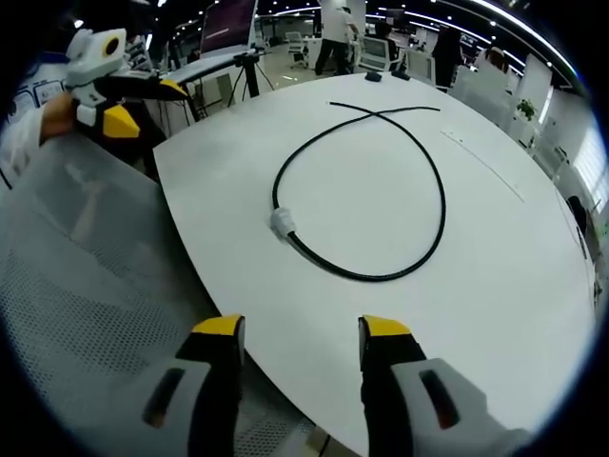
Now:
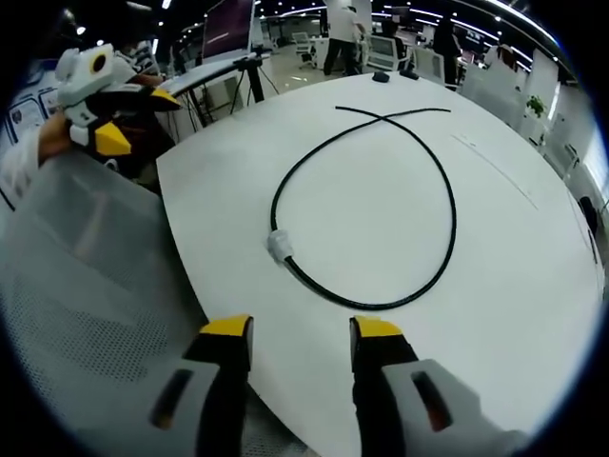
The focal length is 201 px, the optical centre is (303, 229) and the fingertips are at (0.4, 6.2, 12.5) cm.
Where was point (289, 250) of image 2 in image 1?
[292, 226]
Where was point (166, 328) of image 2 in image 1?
[163, 314]
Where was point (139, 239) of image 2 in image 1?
[137, 224]
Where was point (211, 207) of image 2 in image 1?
[212, 191]
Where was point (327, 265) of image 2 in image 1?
[328, 240]
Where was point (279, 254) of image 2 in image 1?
[282, 230]
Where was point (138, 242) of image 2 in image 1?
[136, 226]
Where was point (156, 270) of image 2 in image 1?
[155, 253]
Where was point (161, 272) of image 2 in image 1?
[160, 255]
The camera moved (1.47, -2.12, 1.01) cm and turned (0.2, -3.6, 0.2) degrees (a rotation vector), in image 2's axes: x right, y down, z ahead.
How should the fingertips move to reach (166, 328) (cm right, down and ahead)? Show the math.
Match in image 1: (163, 314)
Lens distortion: too large to triangulate
Depth ≈ 16.2 cm
Right of the camera ≈ -15.1 cm
Down from the camera ≈ 10.9 cm
From the fingertips = (right, down, depth) − fingertips = (-15.1, 10.9, 16.2) − (0.4, 6.2, 12.5) = (-15.5, 4.7, 3.7) cm
Would closing now pinch that exact spot? no
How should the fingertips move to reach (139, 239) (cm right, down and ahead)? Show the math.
Match in image 1: (137, 224)
Lens distortion: too large to triangulate
Depth ≈ 21.2 cm
Right of the camera ≈ -23.1 cm
Down from the camera ≈ 1.4 cm
From the fingertips = (right, down, depth) − fingertips = (-23.1, 1.4, 21.2) − (0.4, 6.2, 12.5) = (-23.5, -4.8, 8.7) cm
Would closing now pinch that exact spot? no
